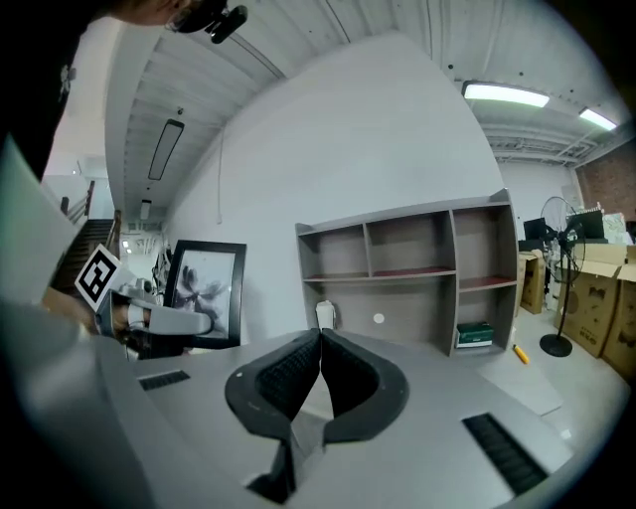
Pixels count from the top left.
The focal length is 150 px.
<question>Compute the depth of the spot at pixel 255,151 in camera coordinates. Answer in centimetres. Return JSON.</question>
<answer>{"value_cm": 101.9}</answer>
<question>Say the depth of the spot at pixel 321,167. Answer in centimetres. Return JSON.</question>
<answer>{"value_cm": 75.9}</answer>
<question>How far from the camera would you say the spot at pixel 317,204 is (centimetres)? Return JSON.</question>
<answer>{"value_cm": 78.2}</answer>
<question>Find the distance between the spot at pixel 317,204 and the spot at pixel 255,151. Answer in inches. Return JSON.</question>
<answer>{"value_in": 30.9}</answer>
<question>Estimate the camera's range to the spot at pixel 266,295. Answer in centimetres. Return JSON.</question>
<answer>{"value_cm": 100.1}</answer>
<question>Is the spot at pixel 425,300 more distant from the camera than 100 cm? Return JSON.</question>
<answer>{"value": false}</answer>
